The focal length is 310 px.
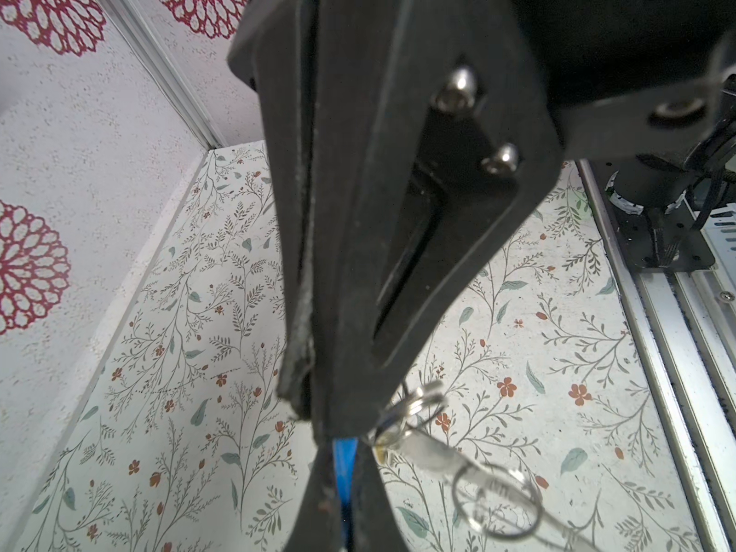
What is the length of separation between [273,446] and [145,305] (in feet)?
1.138

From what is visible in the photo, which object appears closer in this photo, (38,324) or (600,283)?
(600,283)

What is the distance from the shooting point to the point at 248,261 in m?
0.505

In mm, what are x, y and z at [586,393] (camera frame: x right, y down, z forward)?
(210, 107, 319)

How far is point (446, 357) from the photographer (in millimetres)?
362

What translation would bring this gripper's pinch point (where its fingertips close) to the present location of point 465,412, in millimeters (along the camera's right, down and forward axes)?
(108, 83, 237)

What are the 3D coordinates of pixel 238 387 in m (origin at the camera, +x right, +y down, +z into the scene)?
(-0.172, 0.137, 0.397)

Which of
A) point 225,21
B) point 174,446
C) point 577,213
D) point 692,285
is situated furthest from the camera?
point 225,21

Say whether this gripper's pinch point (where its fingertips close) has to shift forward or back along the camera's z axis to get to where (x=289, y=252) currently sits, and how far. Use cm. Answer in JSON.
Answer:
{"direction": "back", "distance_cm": 3.2}

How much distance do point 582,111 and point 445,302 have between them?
46 millimetres

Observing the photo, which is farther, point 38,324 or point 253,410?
point 38,324

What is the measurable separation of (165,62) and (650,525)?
36.90 inches

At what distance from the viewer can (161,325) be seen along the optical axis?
1.564 ft

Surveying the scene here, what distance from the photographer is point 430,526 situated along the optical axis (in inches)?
11.46

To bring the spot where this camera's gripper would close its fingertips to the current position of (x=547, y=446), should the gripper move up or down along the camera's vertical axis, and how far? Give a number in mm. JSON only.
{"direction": "down", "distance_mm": 99}

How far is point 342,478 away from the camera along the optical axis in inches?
2.95

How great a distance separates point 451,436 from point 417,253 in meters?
0.299

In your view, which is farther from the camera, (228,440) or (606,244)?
(606,244)

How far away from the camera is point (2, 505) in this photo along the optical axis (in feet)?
1.229

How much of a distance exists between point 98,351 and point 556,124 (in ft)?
2.159

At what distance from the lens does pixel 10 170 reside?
393 mm

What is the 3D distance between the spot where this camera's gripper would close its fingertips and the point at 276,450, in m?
0.306

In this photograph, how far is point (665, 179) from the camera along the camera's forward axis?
0.349 metres

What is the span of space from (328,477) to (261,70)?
8.9cm

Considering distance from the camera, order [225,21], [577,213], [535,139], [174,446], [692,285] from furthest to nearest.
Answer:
[225,21] > [577,213] > [174,446] > [692,285] > [535,139]

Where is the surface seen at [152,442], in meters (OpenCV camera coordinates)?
(-0.283, 0.205, 0.384)

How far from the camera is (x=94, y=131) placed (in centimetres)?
50.1
